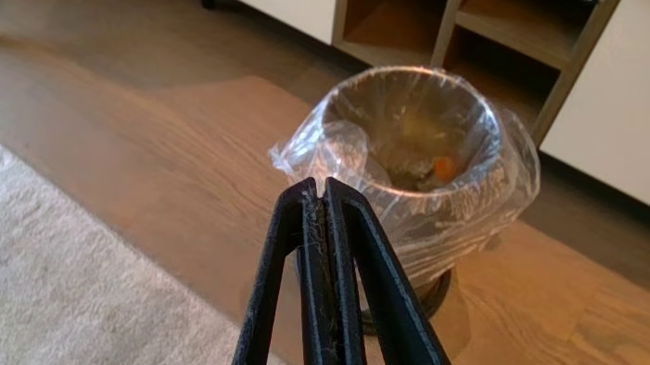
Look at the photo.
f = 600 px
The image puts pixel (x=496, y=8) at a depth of 0.894 m.
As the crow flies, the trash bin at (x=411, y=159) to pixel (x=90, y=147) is 0.577 m.
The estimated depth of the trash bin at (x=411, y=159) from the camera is 0.841 m.
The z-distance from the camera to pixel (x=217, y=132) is 1.104 m.
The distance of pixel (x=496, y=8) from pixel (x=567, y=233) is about 0.375 m.
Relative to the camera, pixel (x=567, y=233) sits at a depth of 1.005 m.
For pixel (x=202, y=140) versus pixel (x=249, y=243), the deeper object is pixel (x=202, y=140).
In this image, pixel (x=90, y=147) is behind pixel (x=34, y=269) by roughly 0.175 m.
